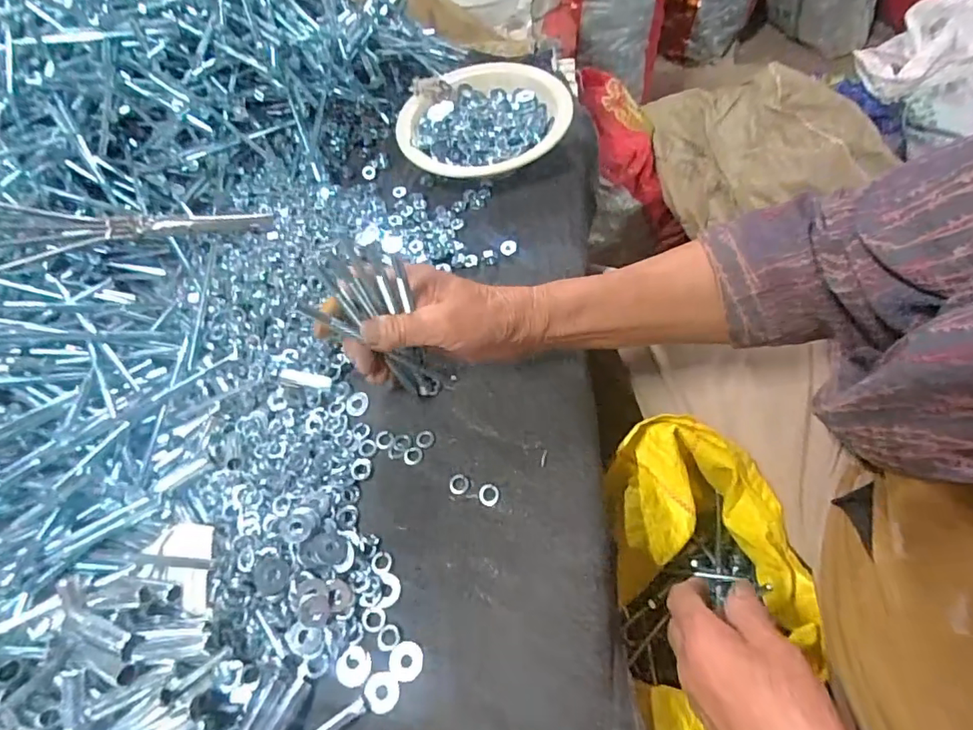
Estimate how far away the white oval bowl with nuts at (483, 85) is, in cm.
54.3
